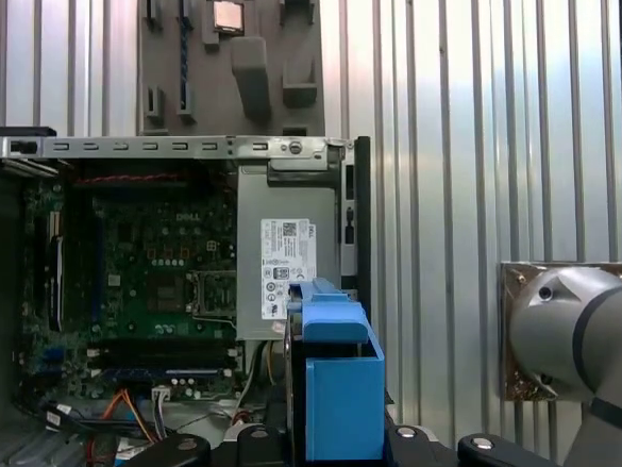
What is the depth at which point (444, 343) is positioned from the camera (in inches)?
19.41

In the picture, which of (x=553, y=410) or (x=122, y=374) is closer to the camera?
(x=122, y=374)

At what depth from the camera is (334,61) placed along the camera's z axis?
0.51 metres

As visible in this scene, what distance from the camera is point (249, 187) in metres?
0.33

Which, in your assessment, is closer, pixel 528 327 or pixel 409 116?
pixel 528 327

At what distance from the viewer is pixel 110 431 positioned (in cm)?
39.5

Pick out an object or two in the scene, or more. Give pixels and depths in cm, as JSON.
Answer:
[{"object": "motherboard", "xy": [163, 276], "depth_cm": 45.8}, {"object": "power supply", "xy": [284, 254], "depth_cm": 32.8}]

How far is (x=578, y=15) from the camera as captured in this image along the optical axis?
0.53 m

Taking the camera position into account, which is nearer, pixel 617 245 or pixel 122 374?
pixel 122 374

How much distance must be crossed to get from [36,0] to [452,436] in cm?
70.6

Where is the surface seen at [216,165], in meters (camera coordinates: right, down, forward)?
(-0.077, -0.055, 0.342)

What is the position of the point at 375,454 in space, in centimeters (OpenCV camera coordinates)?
(1.7, 5.8, 10.9)

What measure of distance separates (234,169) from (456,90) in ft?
1.02

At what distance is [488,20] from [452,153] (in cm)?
17.0

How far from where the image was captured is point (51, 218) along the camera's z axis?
1.471ft

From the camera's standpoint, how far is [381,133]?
1.652 feet

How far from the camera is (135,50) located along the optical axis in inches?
19.32

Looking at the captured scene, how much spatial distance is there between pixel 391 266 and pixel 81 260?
33.5 centimetres
